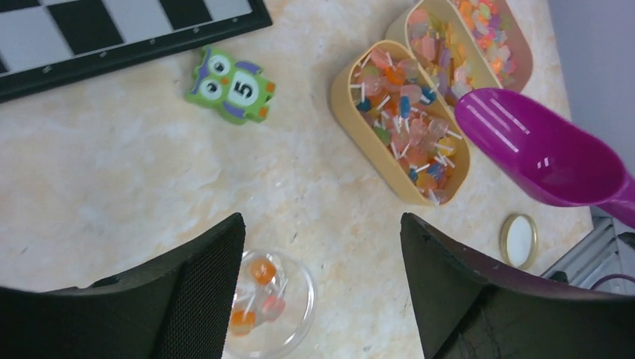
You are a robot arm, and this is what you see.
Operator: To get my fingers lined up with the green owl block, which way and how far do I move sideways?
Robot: left 7.8 cm
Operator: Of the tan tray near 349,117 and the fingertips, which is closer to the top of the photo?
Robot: the tan tray near 349,117
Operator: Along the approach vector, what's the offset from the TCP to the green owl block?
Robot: around 15.7 cm
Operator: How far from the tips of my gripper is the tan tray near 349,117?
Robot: around 19.4 cm
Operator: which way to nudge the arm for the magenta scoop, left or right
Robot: right
